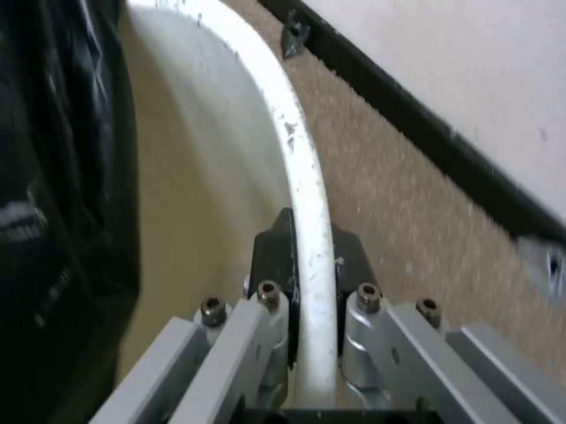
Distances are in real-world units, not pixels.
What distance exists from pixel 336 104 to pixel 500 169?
0.227 metres

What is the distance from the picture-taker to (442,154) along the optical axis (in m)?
0.387

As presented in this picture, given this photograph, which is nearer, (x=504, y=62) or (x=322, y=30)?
(x=504, y=62)

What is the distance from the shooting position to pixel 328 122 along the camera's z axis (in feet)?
1.448

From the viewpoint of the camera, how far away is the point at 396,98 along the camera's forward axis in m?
0.411

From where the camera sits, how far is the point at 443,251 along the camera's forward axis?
36.5 cm

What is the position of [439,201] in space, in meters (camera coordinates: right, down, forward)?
(0.210, -0.010, 0.384)

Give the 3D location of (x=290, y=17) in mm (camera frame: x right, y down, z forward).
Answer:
(12, -249, 485)

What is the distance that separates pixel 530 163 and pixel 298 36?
355 mm

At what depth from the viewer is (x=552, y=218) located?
325 millimetres

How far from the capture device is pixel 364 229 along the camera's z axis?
0.389m

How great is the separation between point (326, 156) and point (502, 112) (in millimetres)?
213

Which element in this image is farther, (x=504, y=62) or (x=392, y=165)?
(x=392, y=165)

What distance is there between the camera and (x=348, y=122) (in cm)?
43.6

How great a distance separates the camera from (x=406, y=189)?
395 millimetres

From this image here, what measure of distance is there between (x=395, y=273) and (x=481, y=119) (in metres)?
0.171

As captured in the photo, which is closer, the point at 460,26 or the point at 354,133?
the point at 460,26
